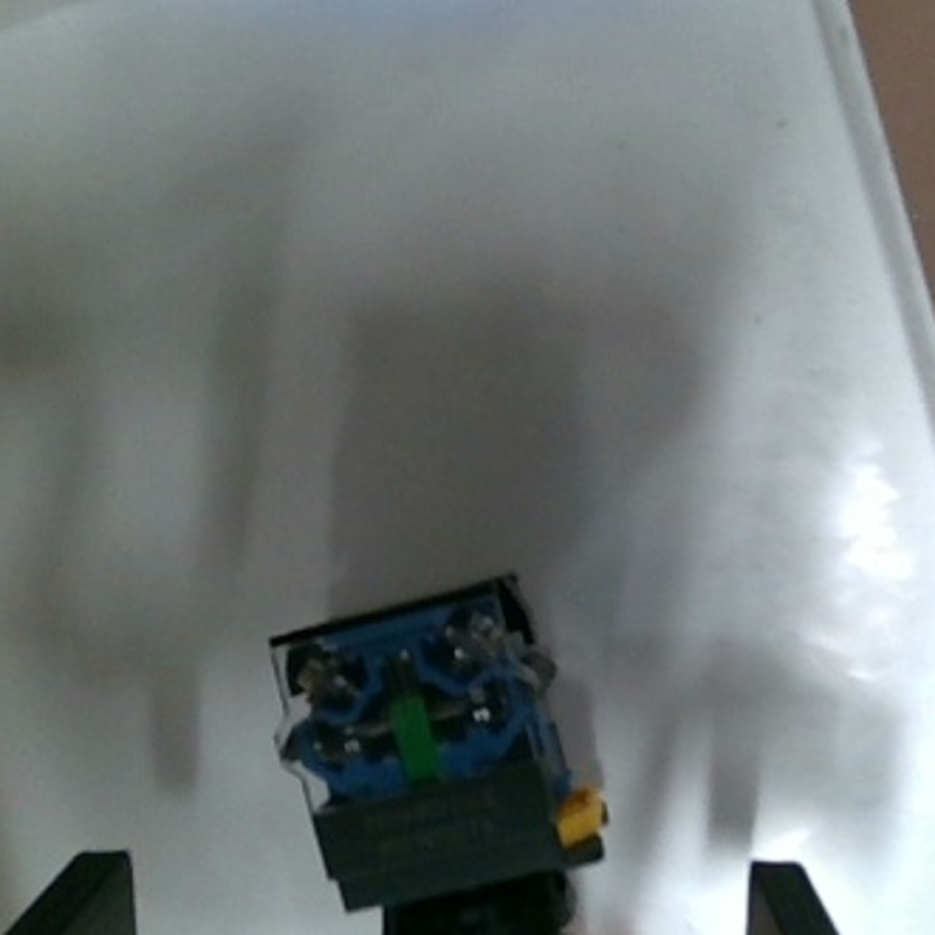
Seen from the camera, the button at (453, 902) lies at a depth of 15.6 cm.
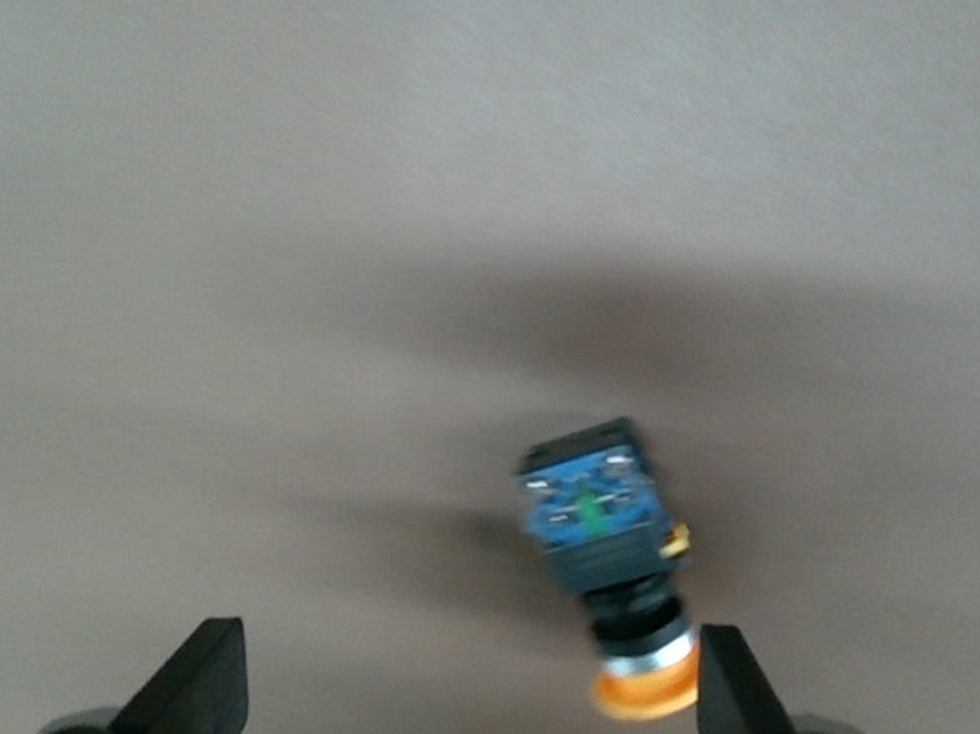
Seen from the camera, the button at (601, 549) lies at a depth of 21.5 cm.
